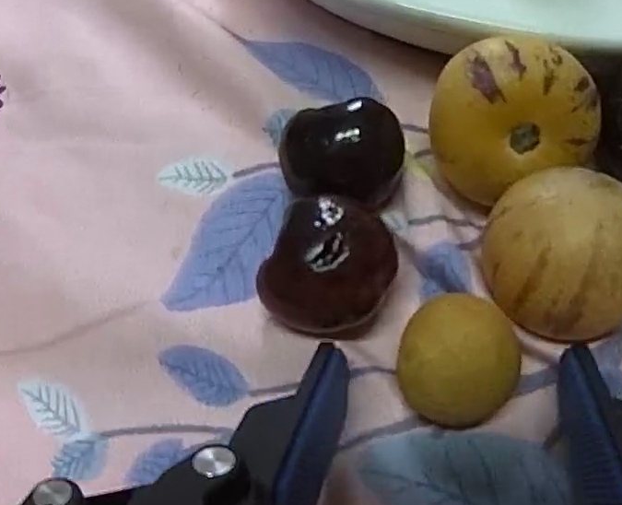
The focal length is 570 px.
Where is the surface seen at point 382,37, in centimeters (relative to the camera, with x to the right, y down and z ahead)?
(2.3, -7.5, 18.7)

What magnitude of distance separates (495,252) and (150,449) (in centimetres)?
9.2

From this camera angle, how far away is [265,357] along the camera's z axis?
133mm

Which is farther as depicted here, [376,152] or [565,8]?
[565,8]

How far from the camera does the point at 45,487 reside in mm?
80

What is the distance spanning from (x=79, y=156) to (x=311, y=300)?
104mm

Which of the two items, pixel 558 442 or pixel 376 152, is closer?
pixel 558 442

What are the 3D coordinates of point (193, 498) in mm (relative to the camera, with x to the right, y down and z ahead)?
(-19, 35, 77)

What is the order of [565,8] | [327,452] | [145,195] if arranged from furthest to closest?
[565,8]
[145,195]
[327,452]

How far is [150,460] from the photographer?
12.4cm

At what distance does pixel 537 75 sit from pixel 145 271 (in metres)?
0.113

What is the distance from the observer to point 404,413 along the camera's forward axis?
12.2cm

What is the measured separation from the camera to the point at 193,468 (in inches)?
3.25

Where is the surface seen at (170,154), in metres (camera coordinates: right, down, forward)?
(-0.045, -0.030, 0.173)

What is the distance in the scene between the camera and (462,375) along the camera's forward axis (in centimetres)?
10.9

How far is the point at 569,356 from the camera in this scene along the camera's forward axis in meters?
0.102

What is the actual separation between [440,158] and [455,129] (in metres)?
0.011

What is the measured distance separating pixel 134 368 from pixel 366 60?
0.121m

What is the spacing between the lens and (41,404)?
0.440 feet

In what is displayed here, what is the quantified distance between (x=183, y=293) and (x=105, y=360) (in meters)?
0.028

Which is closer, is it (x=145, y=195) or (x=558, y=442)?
(x=558, y=442)

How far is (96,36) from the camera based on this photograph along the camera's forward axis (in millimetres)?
213

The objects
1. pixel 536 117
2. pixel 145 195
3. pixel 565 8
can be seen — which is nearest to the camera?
pixel 536 117
